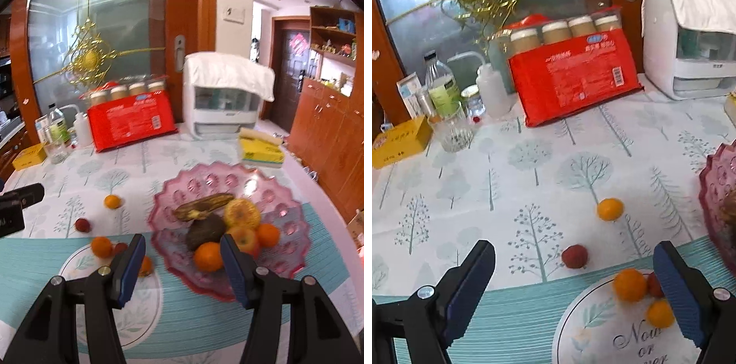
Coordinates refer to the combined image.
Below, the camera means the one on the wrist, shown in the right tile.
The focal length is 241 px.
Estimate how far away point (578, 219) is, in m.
0.343
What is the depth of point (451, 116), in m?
0.441
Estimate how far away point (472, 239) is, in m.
0.336
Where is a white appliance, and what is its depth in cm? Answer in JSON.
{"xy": [694, 45], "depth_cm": 41.0}
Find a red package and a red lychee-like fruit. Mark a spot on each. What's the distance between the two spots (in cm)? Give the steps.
Red package: at (577, 78), depth ≈ 45.8 cm
Red lychee-like fruit: at (573, 256), depth ≈ 27.9 cm
Offset in the image plane ≈ 29.8 cm
Depth offset = 45.8 − 27.9 = 17.9 cm
Distance = √(offset in the image plane² + depth offset²) = √(29.8² + 17.9²) = 34.8 cm
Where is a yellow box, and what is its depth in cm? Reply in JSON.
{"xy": [399, 143], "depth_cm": 46.8}
